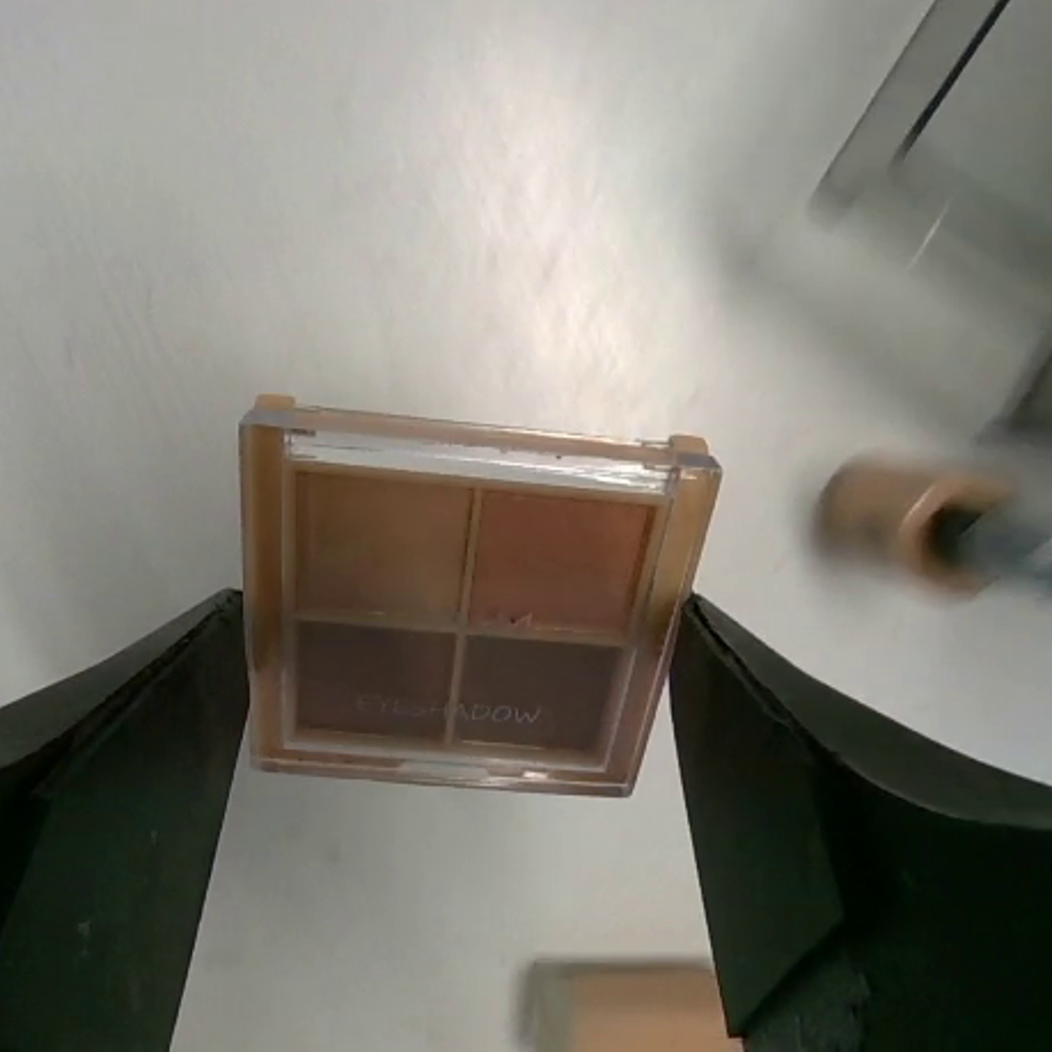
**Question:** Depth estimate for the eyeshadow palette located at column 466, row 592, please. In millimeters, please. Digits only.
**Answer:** 138

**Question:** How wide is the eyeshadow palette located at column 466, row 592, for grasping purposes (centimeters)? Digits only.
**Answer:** 6.7

